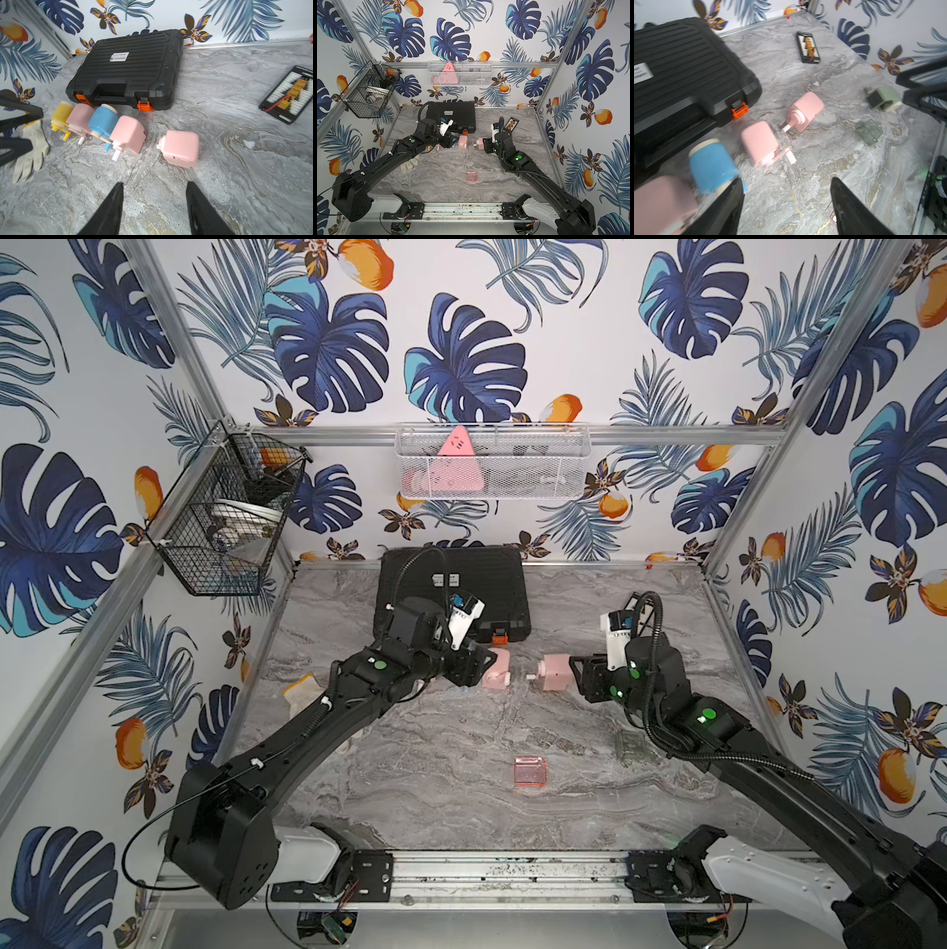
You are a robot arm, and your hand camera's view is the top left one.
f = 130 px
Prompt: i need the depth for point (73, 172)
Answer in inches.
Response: Roughly 14.6 inches.

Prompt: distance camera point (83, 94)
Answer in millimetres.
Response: Maybe 424 millimetres.

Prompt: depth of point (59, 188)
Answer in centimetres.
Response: I'd estimate 35.8 centimetres.

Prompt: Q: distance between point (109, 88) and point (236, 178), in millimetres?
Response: Roughly 397 millimetres in a straight line.

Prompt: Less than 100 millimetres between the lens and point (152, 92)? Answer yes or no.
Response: no

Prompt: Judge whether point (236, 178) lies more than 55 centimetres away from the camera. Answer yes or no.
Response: no

